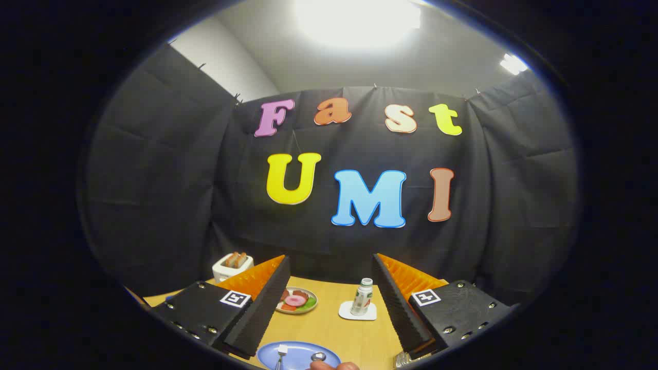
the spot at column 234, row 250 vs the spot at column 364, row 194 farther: The spot at column 234, row 250.
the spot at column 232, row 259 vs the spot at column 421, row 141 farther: The spot at column 421, row 141.
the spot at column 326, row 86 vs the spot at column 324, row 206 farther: The spot at column 326, row 86.
